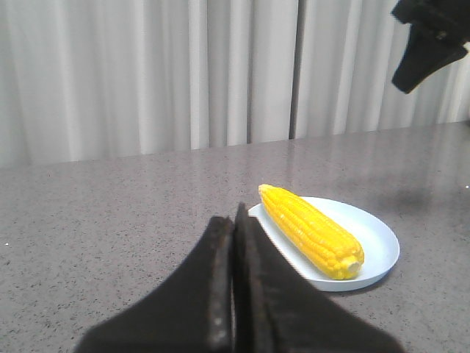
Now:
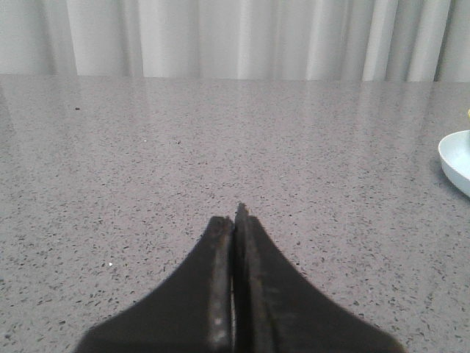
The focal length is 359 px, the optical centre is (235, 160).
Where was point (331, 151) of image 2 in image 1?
[161, 241]
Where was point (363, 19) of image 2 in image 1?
[181, 100]
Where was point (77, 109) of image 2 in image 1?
out of view
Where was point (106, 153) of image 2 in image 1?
out of view
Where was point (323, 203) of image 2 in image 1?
hidden
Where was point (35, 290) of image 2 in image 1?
out of view
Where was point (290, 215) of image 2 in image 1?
hidden
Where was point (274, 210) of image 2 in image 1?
hidden
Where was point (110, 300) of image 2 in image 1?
out of view
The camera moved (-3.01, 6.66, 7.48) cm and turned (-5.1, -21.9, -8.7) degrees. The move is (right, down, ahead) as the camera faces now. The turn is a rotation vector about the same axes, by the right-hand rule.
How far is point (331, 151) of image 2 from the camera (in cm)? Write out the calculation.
Match in image 1: (161, 241)
Lens distortion: small
Without the rotation = (161, 241) rotated by (5.1, 21.9, 8.7) degrees = (291, 206)
Shift in y = 206 − 151 = 55 px
Pixels from centre = 206 − 160 = 46 px
Depth = (focal length × move down − pixels from centre × move ahead) ÷ shift = (359 × 6.66 − 46 × 7.48) ÷ 55 = (2390.94 − 344.08) ÷ 55 = 2046.86 ÷ 55 = 37.2 cm
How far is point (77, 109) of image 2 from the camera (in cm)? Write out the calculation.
Match in image 1: out of view, so can't triangulate
Depth by eye ≈ 51.1 cm
